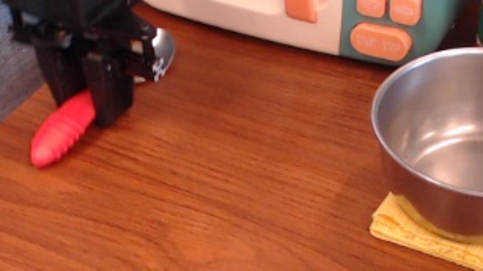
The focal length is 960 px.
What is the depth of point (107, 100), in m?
0.539
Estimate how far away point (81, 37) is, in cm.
54.3
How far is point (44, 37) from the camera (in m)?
0.536
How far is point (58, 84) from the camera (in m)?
0.551
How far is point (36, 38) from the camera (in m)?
0.536
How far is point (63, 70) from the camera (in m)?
0.551
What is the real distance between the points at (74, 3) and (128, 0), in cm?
3.8
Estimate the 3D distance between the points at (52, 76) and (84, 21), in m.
0.049
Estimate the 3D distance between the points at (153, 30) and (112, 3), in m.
0.037
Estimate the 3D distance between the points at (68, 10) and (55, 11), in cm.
1.0
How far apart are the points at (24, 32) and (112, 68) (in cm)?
6.5
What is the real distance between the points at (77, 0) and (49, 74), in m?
0.060
